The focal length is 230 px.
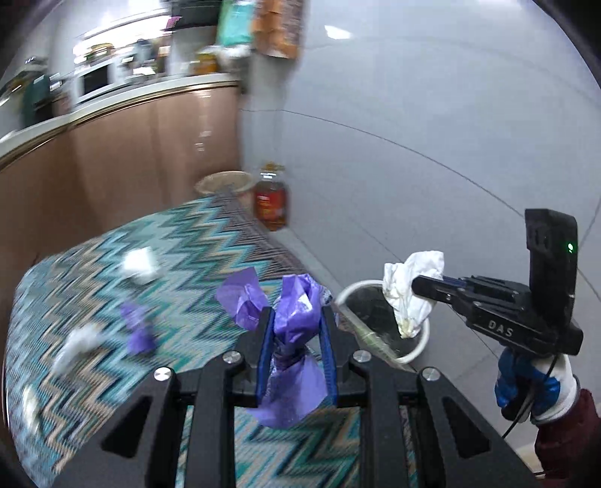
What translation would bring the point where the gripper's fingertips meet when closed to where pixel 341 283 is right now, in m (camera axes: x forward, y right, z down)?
(0.821, 0.184, 0.094)

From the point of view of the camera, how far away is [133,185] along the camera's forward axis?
95.1 cm

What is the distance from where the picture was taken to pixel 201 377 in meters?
0.065

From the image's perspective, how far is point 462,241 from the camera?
16.73 inches

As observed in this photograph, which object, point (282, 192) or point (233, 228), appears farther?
point (282, 192)

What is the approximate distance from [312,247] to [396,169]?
61.6 centimetres

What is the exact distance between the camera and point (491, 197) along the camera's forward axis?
329 mm

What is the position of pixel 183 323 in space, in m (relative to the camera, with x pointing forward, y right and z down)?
(0.250, -0.139, 0.087)

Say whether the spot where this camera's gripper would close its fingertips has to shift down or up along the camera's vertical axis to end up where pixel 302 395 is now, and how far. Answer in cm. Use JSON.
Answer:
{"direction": "down", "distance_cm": 4.0}

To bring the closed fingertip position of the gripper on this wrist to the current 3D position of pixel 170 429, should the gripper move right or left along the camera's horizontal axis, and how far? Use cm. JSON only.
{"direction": "left", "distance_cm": 3.9}

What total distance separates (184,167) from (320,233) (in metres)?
0.788

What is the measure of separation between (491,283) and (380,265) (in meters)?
0.546

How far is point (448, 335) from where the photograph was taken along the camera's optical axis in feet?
1.688

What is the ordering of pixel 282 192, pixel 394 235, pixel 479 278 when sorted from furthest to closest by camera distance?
pixel 282 192 → pixel 394 235 → pixel 479 278

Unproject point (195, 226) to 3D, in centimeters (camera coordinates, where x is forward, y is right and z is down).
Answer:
(40.0, -19.1, -5.0)

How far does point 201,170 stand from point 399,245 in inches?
41.26

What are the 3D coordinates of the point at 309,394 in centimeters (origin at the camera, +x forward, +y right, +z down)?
(10.5, 0.6, 7.5)

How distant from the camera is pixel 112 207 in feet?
3.087

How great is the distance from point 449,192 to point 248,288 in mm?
491

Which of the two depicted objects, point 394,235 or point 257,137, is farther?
point 257,137

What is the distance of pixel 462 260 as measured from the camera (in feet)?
1.428

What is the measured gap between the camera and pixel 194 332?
24.2 centimetres

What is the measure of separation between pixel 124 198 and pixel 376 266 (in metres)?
1.256

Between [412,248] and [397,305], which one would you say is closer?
[397,305]

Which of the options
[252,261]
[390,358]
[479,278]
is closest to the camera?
[479,278]

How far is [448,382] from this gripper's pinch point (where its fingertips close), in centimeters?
9.0

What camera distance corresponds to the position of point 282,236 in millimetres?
1185
